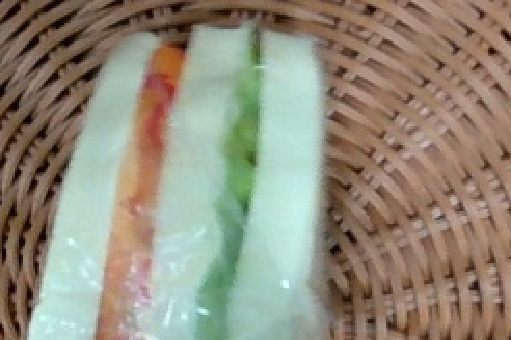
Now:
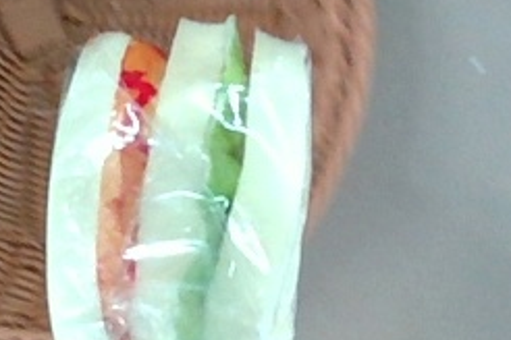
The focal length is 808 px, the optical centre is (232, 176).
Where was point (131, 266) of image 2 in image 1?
moved
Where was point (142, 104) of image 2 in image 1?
moved
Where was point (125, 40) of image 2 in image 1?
moved
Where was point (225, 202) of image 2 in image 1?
moved
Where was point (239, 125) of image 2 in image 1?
moved
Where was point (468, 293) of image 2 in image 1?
out of view
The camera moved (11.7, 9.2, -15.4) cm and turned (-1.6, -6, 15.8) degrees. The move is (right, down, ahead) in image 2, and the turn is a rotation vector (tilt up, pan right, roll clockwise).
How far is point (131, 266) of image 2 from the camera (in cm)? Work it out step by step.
Match in image 1: it moved, so can't triangulate
Depth by eye ≈ 13.8 cm
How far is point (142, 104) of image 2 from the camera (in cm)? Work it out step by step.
Match in image 1: it moved, so can't triangulate
Depth by eye ≈ 14.9 cm
